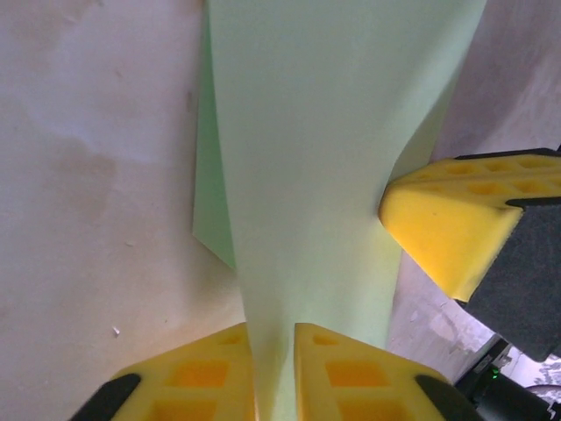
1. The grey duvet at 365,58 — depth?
I can't answer that: there isn't a grey duvet in the photo.
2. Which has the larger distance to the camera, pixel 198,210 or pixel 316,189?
pixel 316,189
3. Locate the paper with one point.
306,132
